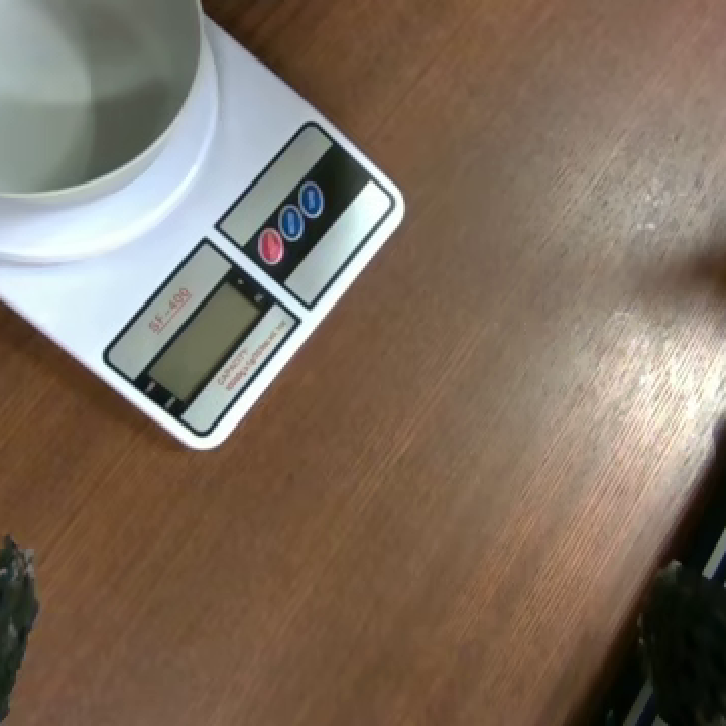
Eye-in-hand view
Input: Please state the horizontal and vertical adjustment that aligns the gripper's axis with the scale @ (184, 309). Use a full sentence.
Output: Aligning the claw with the scale @ (184, 309) in the tool frame takes 7.1 centimetres left and 3.0 centimetres down.
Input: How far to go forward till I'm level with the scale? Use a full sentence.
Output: The fingertips would draw level with the scale after a forward move of 19.1 centimetres.
